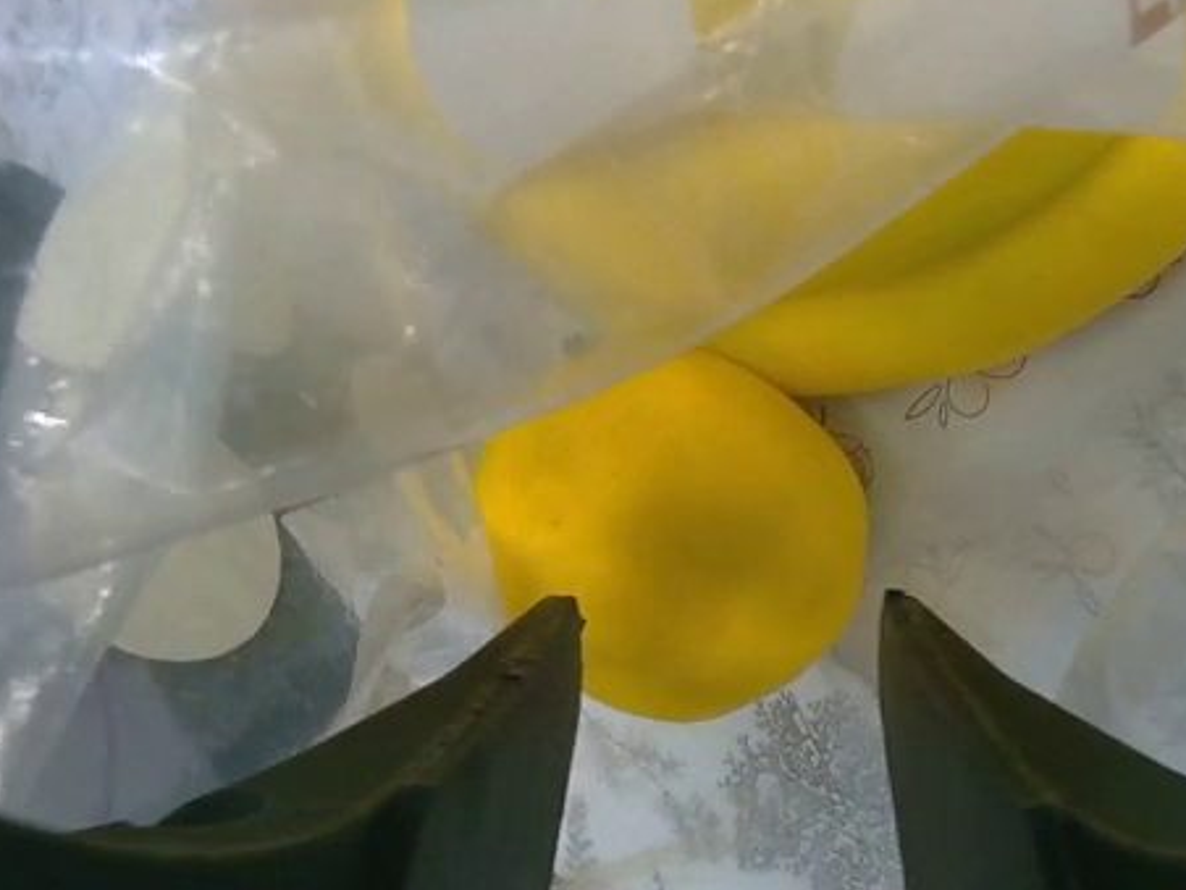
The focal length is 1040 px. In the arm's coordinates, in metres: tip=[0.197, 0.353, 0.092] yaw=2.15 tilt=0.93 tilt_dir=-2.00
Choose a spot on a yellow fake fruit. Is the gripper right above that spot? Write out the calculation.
Yellow fake fruit: at (680, 500)
Spot straight below the gripper: (811, 587)
Gap right in the image ~ -0.015 m
Gap up in the image ~ 0.014 m
Image right, in the arm's axes = (cos(yaw), sin(yaw)) = (cos(2.15), sin(2.15)) = (-0.547, 0.837)
Image up, in the arm's axes = (-sin(yaw), cos(yaw)) = (-0.837, -0.547)
Move = gap right * image right + gap up * image up = -0.015 * (-0.547, 0.837) + 0.014 * (-0.837, -0.547) = (-0.004, -0.020) m
New position = tip + move = (0.197, 0.353) + (-0.004, -0.020) = (0.193, 0.333) m
Length of the move = sqrt((-0.004)**2 + (-0.020)**2) = 0.02040 m
Lined up (within 0.02 m)? 0.02040 >= 0.02, so no
